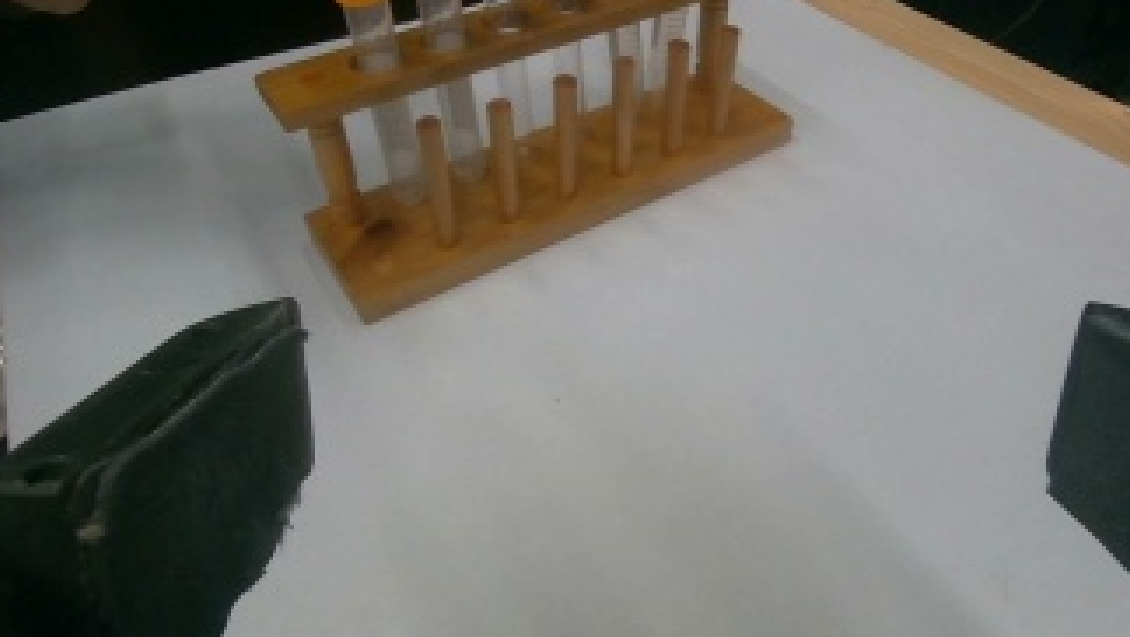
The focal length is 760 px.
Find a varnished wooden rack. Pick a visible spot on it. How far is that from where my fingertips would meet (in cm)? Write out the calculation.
Where the fingertips would meet: pixel (660, 330), depth ≈ 11.2 cm
Varnished wooden rack: pixel (631, 152), depth ≈ 35.4 cm
Ahead = object depth - fingertip depth = 35.4 - 11.2 = 24.2 cm
Right of the fingertips ≈ 0.6 cm
Down from the fingertips ≈ -6.9 cm
Distance = sqrt(ahead^2 + right^2 + down^2) = sqrt(24.2^2 + 0.6^2 + (-6.9)^2) = 25.2 cm
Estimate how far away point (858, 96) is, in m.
0.442
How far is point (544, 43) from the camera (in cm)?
32.0
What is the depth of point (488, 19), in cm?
32.6
